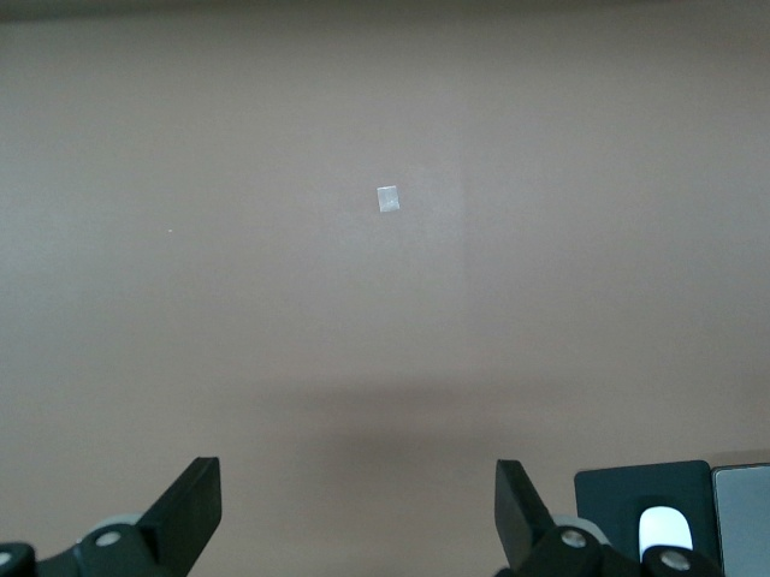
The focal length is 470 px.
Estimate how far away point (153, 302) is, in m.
0.594
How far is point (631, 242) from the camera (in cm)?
55.8
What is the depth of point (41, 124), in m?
0.596
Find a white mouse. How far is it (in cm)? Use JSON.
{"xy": [664, 525], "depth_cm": 55.2}
